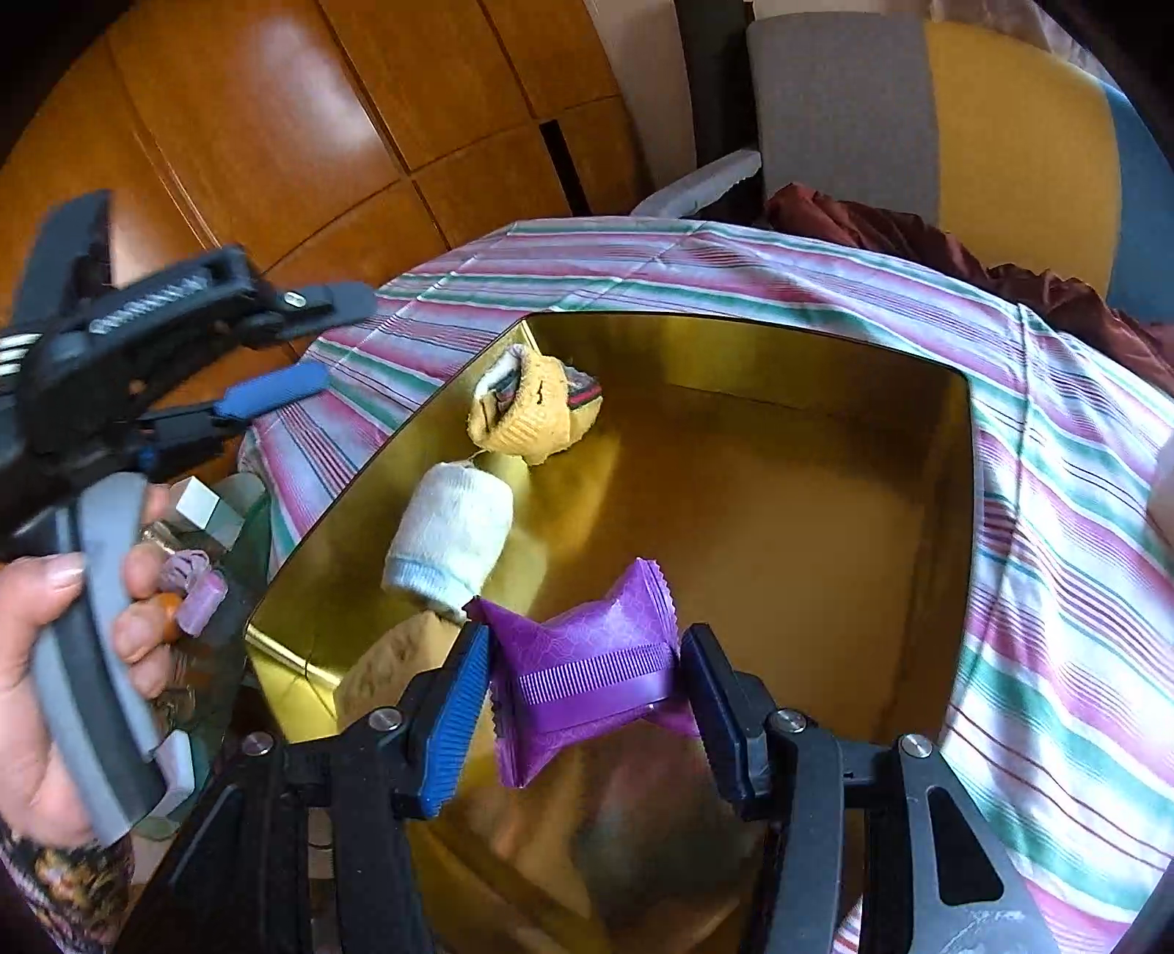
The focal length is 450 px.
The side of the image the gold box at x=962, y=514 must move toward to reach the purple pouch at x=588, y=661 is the left.
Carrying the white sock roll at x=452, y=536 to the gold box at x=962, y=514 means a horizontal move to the right in the frame.
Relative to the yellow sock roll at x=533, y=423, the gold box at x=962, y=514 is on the right in the image.
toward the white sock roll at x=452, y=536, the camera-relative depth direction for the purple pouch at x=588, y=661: farther
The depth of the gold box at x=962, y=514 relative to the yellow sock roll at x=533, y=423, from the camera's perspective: closer.
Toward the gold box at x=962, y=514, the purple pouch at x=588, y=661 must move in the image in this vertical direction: up.
